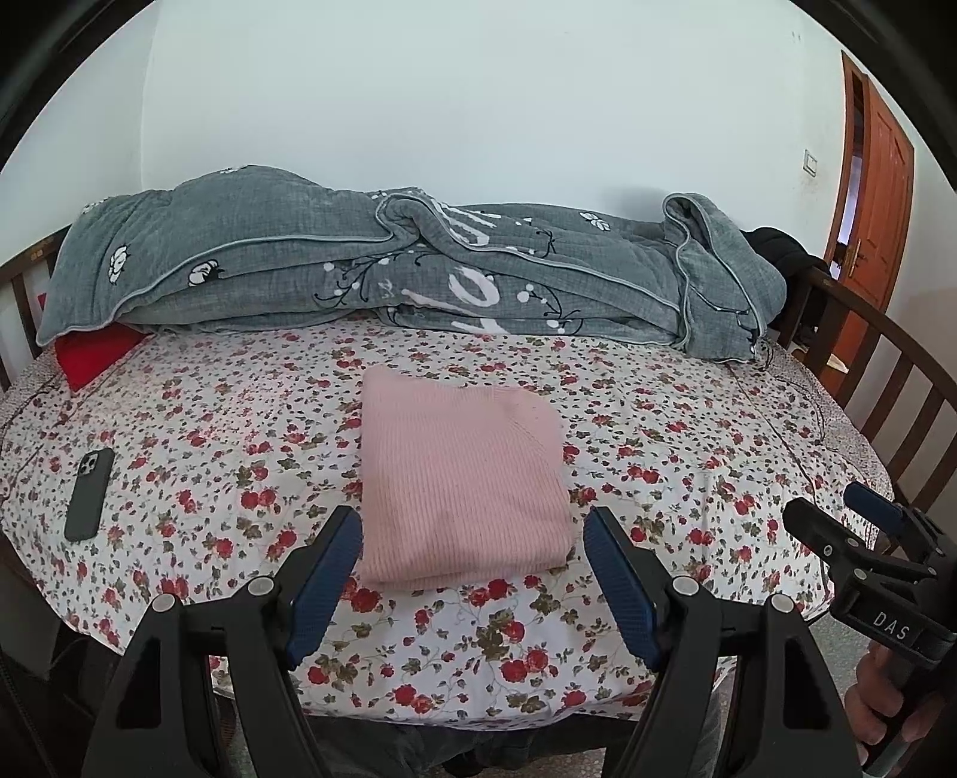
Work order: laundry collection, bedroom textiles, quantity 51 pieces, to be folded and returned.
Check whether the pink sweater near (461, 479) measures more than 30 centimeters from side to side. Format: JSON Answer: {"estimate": false}
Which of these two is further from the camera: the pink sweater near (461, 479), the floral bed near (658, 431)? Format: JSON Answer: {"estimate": "floral bed"}
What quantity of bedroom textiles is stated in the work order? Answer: The work order states a quantity of 51 pieces.
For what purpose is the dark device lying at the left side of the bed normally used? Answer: Making calls and sending messages
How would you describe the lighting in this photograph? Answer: The scene is evenly lit with soft, diffuse light, while the extreme upper corners are dark.
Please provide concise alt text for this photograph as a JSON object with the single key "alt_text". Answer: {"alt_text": "A folded pink ribbed garment lies on a floral bedsheet, with a bunched grey quilt behind it and black gripper jaws in the foreground."}
